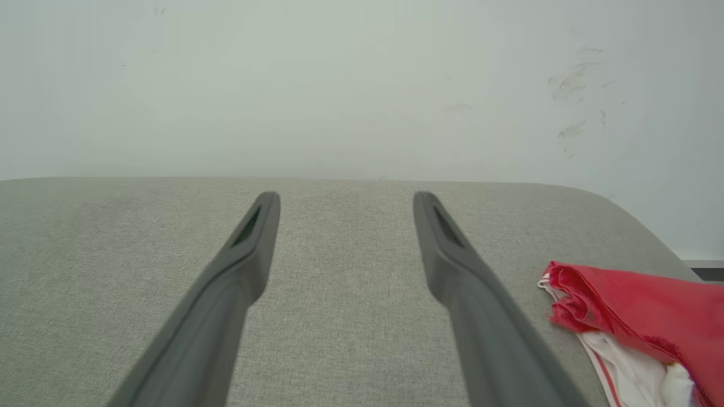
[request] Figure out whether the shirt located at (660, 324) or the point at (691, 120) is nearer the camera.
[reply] the shirt located at (660, 324)
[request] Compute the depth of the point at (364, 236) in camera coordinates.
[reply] 380 mm
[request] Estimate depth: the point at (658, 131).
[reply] 630 mm
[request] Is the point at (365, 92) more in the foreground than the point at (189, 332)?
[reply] no
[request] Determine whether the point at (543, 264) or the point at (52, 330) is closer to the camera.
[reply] the point at (52, 330)
